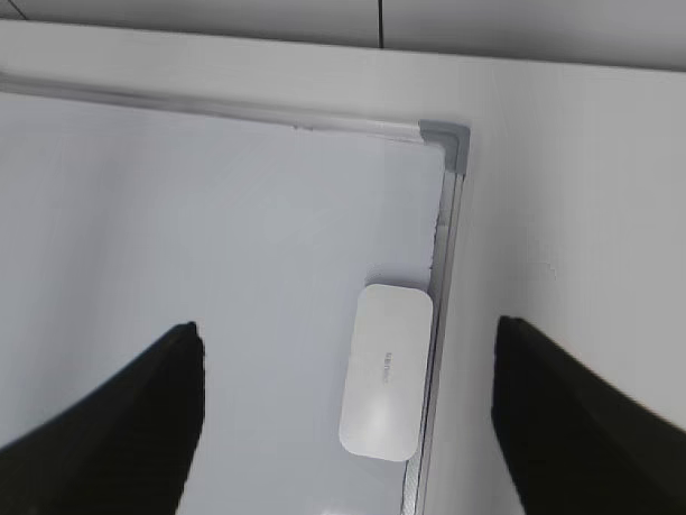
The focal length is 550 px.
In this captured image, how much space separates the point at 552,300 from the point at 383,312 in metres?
0.14

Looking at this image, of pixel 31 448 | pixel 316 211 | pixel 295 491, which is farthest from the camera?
pixel 316 211

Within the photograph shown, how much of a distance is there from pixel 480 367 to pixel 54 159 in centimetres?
44.1

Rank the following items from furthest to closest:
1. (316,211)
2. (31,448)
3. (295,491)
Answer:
(316,211)
(295,491)
(31,448)

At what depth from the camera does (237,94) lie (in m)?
0.54

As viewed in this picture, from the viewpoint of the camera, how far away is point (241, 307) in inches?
19.06

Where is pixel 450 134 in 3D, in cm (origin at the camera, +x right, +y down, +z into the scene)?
(9.8, -11.3, 49.8)

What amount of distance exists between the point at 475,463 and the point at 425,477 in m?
0.04

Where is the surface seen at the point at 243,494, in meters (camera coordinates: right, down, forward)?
(-0.079, 0.190, 0.451)

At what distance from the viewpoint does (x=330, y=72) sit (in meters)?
0.53

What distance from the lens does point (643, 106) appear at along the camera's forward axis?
48.8 centimetres

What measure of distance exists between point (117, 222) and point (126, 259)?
37 millimetres

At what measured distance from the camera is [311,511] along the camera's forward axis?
1.451 ft

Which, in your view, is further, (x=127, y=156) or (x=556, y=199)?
(x=127, y=156)

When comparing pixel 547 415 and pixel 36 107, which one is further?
pixel 36 107

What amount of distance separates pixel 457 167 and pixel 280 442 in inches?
11.01

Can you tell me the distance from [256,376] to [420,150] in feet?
0.81

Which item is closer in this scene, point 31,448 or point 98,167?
point 31,448

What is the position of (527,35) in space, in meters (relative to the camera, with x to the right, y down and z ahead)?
(0.175, -0.210, 0.516)

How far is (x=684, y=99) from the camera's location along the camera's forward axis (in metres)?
0.48

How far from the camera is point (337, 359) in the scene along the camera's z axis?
0.47m

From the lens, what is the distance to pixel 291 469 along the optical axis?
451 millimetres

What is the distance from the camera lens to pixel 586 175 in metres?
0.48
